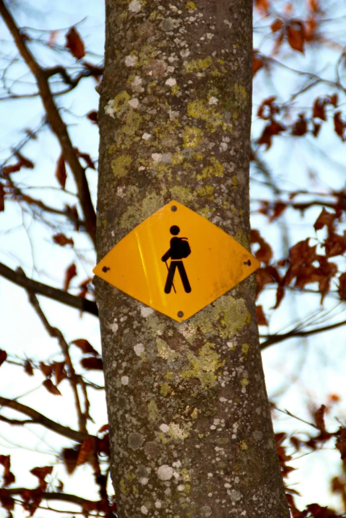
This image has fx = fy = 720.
How far do you reckon the leaf on branch located at [61, 171] is from the brown dried leaf located at [262, 249]? -> Approximately 34.9 cm.
Give me the range from the camera to the brown dried leaf located at [262, 249]. -> The camera is 118.7 cm from the brown dried leaf located at [262, 249].
is the spot at [232, 258] nearer to camera compared to the leaf on branch located at [61, 171]
Reply YES or NO. -> YES
